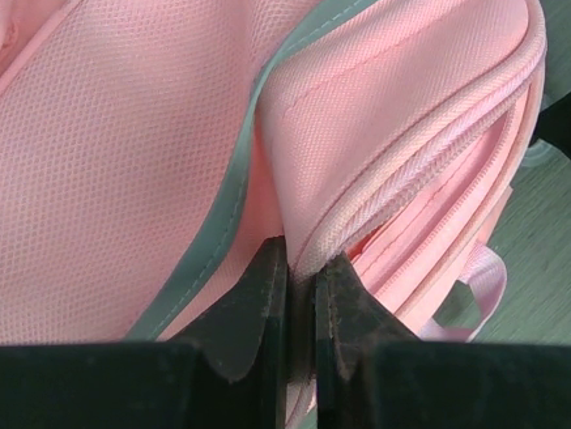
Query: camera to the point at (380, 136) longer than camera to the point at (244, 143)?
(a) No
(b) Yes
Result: a
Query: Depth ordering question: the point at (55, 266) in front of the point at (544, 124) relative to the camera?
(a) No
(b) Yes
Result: b
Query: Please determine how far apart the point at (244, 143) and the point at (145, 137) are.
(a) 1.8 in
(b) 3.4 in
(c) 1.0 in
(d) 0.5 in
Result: a
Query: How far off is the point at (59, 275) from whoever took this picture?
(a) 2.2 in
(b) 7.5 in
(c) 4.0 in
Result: b
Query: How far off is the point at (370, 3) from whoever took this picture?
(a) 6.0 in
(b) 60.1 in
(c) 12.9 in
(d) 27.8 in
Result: a
